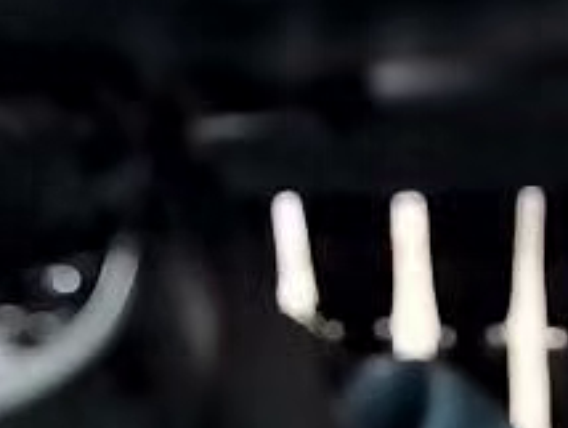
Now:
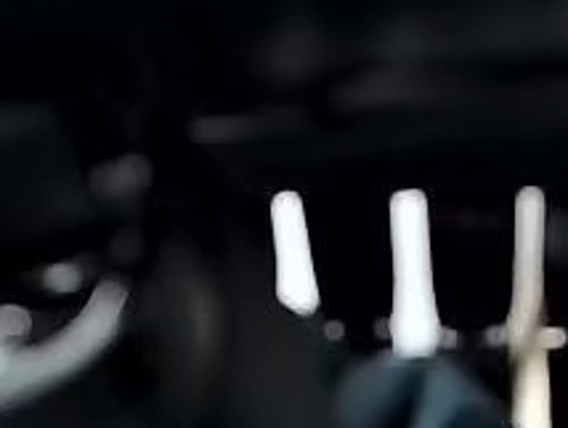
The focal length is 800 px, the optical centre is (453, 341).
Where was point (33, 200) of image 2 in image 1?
on the gripper
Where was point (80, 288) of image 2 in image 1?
on the gripper
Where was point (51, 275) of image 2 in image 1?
on the gripper
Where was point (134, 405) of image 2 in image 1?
on the gripper
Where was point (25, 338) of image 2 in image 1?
on the gripper
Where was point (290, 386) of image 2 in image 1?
on the gripper
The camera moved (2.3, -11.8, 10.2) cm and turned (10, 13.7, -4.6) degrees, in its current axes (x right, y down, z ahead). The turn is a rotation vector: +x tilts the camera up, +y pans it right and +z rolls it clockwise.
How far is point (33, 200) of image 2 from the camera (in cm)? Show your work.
Same point in image 1: it moves with the camera, so can't triangulate
Depth ≈ 6.9 cm
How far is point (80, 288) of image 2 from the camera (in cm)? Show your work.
Same point in image 1: it moves with the camera, so can't triangulate
Depth ≈ 7.2 cm
